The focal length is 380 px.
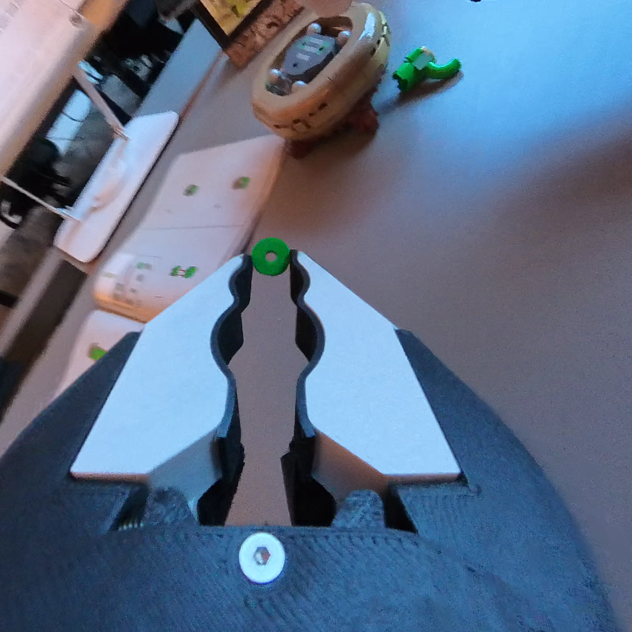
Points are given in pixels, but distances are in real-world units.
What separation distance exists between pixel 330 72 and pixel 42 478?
9.54 inches

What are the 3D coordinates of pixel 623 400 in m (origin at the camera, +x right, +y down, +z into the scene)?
(0.104, 0.028, 0.147)

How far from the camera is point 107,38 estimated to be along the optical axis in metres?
1.38

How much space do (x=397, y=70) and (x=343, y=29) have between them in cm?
5.0

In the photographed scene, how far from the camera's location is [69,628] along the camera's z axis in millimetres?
44

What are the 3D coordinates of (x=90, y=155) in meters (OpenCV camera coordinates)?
(-1.934, -1.387, 2.980)

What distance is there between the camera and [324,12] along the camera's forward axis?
151mm

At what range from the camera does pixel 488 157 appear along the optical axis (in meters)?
0.21

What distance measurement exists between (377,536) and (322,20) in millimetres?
304

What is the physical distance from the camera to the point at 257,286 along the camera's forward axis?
26.4 cm

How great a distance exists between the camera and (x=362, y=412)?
7.7cm

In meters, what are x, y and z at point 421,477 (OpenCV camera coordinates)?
(0.017, 0.026, 0.068)

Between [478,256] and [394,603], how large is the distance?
0.17 meters

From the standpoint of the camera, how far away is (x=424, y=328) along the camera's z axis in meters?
0.19

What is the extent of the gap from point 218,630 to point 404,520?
31 millimetres

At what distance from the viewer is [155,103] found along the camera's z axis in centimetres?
52.3

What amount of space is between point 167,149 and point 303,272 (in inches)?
16.21

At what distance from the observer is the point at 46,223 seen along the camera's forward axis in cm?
291.8
